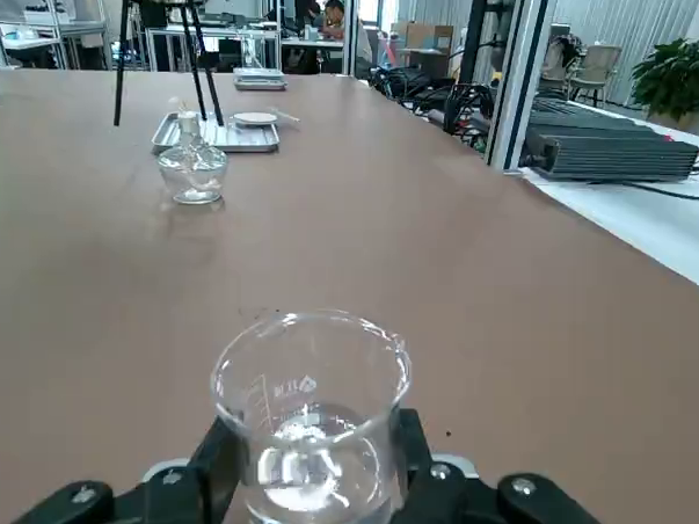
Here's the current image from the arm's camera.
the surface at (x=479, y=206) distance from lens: 56.7 cm.
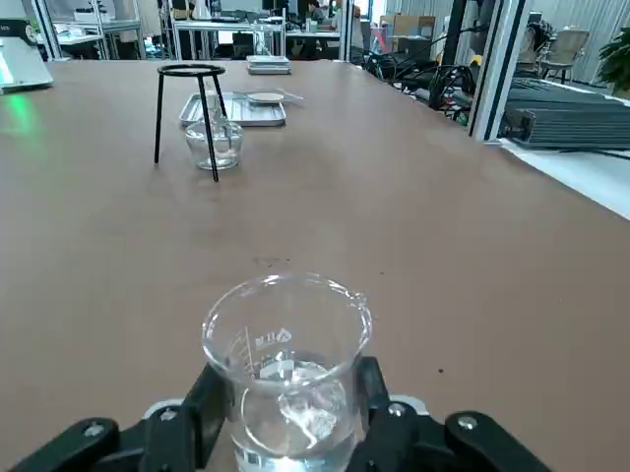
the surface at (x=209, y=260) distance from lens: 33.3 cm.
